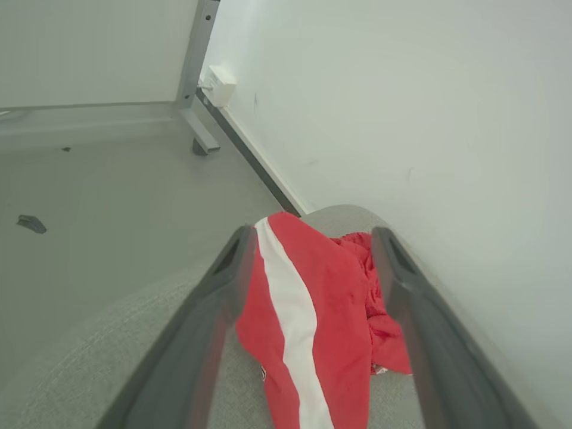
Operator: Given 6 inches, is the garment @ x=307, y=310 nearer the camera than that?
Robot: no
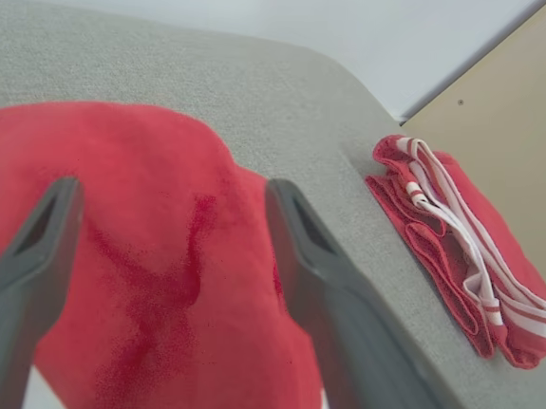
Operator: Given 39 inches, is pixel x=301, y=20 nearer the camera than that?
Robot: yes
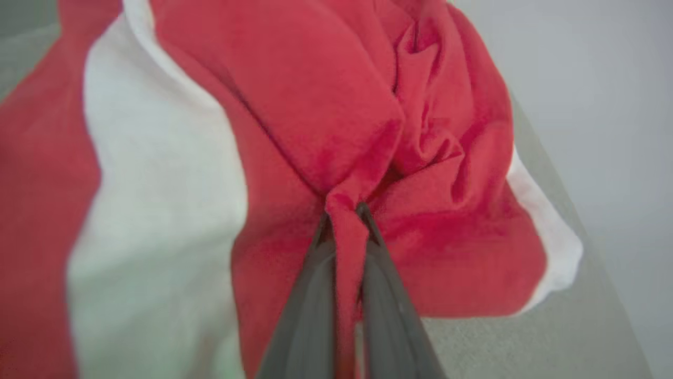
Operator: Given 6 inches, is pixel x=518, y=24 nearer the camera than that?
Robot: no
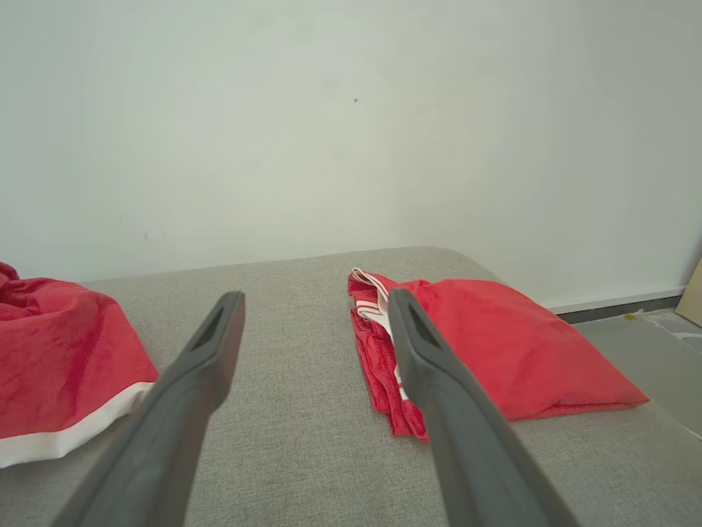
Operator: Given 20 inches, is the folded garment @ x=482, y=344 nearer the camera than that?
Robot: yes
